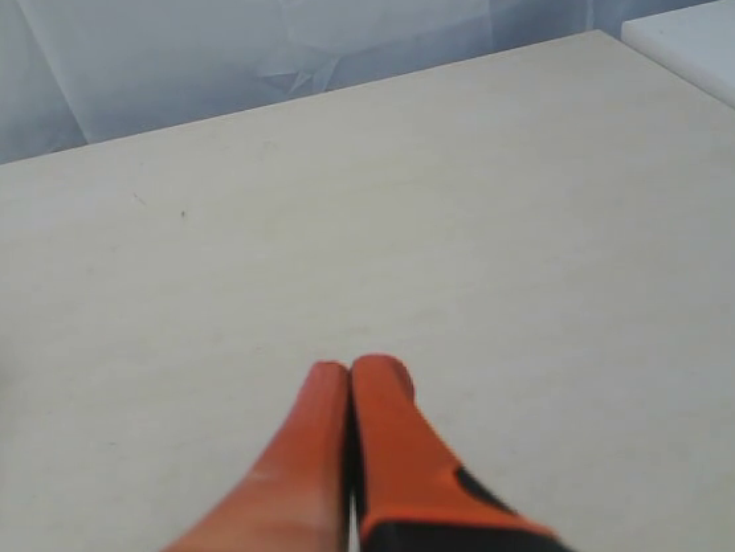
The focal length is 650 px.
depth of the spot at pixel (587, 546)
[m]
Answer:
0.284 meters from the camera.
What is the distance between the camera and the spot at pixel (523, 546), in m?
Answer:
Looks like 0.066 meters.
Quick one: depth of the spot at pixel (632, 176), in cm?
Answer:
It's about 48.0 centimeters away.
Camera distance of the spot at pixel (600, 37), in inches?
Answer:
About 26.6 inches from the camera.
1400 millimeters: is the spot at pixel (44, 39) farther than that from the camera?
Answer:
no
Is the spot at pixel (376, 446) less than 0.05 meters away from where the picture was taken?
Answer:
no
